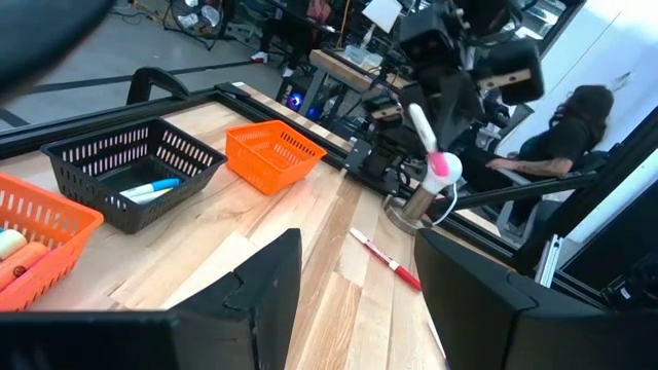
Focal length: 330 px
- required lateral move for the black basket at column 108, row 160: left
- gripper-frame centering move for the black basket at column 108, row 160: left by 0.265 metres and down by 0.044 metres
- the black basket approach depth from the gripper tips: 0.267 metres
